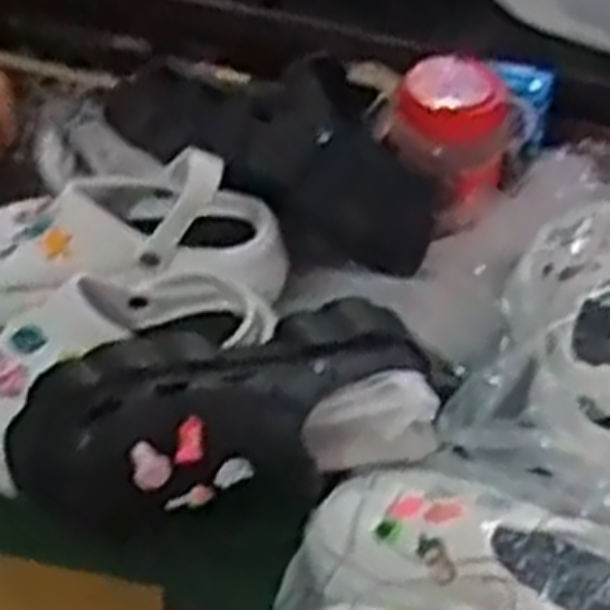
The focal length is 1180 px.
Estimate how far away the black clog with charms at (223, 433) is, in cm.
78.0
